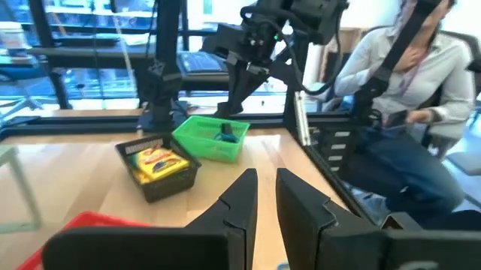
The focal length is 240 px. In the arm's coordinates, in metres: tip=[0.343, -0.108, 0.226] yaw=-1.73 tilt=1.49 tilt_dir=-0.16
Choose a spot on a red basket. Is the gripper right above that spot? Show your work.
Red basket: pixel (89, 218)
Spot straight below the gripper: below the picture
Error right in the picture ~ -0.199 m
Error up in the picture ~ 0.149 m
Picture right, in the arm's axes = (cos(yaw), sin(yaw)) = (cos(-1.73), sin(-1.73)) = (-0.159, -0.987)
Picture up, in the arm's axes = (-sin(yaw), cos(yaw)) = (0.987, -0.159)
Move = error right * picture right + error up * picture up = -0.199 * (-0.159, -0.987) + 0.149 * (0.987, -0.159) = (0.179, 0.173) m
Target = tip + move = (0.343, -0.108) + (0.179, 0.173) = (0.522, 0.065) m
Distance to move = sqrt(0.179**2 + 0.173**2) = 0.249 m
Lined up (within 0.02 m)? 0.249 >= 0.02, so no
